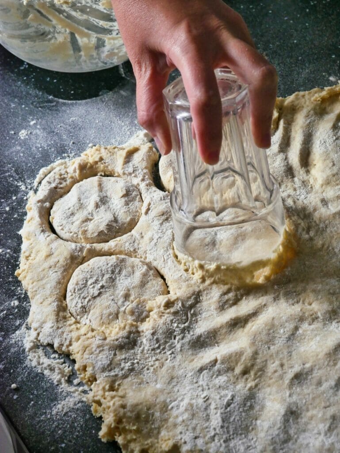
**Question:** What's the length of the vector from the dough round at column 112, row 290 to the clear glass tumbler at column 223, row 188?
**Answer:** About 10.4 centimeters

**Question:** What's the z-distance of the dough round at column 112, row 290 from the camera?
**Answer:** About 54.3 centimeters

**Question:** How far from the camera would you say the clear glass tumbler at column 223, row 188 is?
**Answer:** About 54.8 centimeters

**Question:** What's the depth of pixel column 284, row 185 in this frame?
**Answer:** About 58.6 centimeters

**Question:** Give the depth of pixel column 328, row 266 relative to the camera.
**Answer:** About 53.3 centimeters

